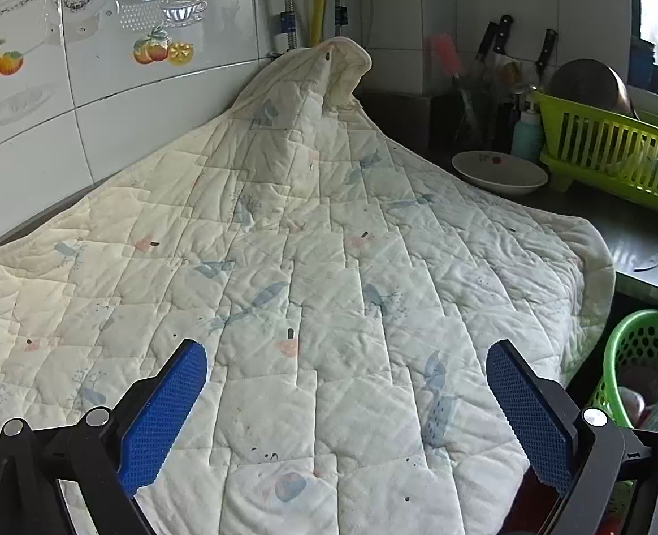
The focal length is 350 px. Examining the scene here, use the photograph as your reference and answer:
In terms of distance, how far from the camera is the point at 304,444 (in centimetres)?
22.5

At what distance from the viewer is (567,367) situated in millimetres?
338

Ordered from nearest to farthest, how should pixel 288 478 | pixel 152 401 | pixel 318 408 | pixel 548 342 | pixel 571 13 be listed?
pixel 152 401 < pixel 288 478 < pixel 318 408 < pixel 548 342 < pixel 571 13

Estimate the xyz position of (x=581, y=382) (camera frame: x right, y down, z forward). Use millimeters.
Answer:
(346, 168, 371)

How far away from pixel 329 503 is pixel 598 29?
100.2 centimetres

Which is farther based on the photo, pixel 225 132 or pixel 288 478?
pixel 225 132

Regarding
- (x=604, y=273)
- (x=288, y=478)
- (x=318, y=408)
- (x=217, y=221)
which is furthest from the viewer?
(x=217, y=221)

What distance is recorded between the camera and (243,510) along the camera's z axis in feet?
0.60

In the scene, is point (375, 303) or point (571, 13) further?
point (571, 13)

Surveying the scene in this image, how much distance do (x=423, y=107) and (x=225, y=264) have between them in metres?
0.55

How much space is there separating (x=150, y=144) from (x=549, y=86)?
691 mm

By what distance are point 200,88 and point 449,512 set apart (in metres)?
0.58

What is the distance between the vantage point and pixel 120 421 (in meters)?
0.07

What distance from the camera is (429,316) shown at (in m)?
0.32

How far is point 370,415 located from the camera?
0.24 metres

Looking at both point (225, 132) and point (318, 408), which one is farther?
point (225, 132)

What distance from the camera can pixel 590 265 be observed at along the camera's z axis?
35.8 centimetres

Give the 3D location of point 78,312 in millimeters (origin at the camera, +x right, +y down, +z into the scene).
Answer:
(-302, 59, 338)

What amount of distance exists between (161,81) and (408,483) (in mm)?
537

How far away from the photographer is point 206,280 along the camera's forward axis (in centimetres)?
38.5

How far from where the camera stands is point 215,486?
197 millimetres

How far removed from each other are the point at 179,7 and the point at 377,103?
50.7 cm

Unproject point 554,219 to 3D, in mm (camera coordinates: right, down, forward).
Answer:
(324, -65, 423)
